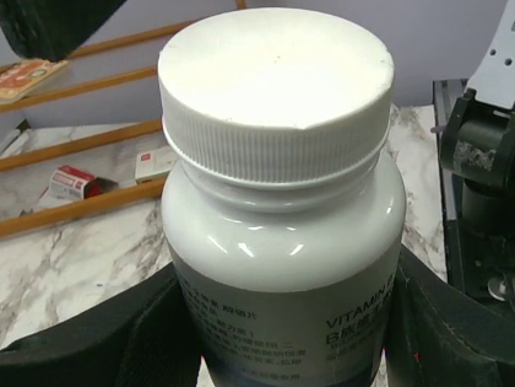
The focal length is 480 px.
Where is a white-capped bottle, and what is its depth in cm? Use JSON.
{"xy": [283, 197], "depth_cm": 7.6}
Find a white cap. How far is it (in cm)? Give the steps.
Position in the image: (275, 92)
Edge pixels: (162, 96), (390, 96)
Apparent span = 390 − 162 = 228 px
True span ≈ 3.4 cm
Depth = focal length × true span / apparent span = 480 × 3.4 / 228 = 7.2 cm
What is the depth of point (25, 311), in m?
0.513
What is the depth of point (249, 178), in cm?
7.3
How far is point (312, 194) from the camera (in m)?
0.077
